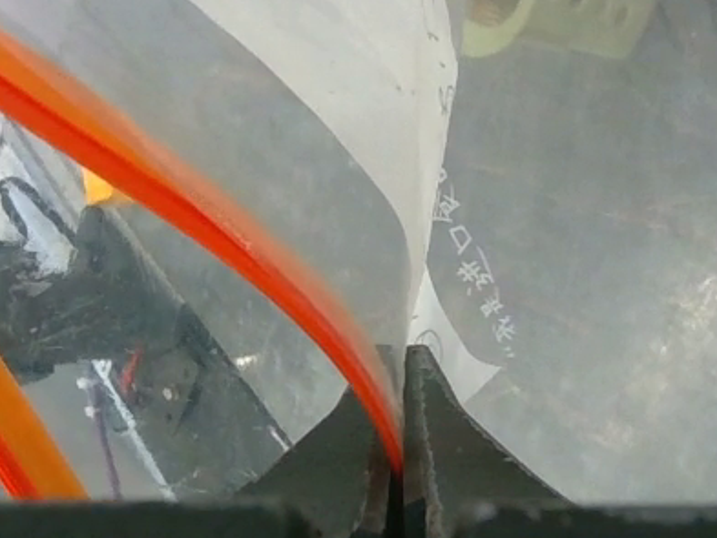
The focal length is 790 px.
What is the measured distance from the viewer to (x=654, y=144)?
0.952 feet

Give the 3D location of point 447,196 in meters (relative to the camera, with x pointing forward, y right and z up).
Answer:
(0.367, 0.042, 0.034)

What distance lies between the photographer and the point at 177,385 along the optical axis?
54.5cm

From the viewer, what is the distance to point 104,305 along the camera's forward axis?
1.891 ft

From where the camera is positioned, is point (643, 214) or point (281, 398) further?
point (281, 398)

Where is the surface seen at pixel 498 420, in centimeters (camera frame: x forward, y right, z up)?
(34.8, 6.3, -6.7)

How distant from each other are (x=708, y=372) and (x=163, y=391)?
38.8 centimetres

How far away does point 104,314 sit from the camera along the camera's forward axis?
0.57 meters

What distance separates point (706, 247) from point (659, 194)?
2.7 cm

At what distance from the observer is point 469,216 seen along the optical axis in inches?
14.11

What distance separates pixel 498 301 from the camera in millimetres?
347

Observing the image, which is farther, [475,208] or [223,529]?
[475,208]

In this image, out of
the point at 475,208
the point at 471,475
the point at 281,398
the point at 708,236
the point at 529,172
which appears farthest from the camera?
the point at 281,398

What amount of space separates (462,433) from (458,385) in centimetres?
27.0

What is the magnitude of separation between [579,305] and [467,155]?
88 millimetres

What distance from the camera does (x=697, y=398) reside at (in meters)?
0.28

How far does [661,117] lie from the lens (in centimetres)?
28.8

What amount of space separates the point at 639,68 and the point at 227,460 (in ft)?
1.14

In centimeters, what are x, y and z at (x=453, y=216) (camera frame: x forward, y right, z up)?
(36.5, 4.5, 2.5)

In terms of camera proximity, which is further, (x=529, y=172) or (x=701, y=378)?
(x=529, y=172)

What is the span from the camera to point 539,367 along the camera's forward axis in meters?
0.33

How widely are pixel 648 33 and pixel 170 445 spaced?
1.372 ft

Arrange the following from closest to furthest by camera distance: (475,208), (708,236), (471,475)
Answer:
(471,475)
(708,236)
(475,208)
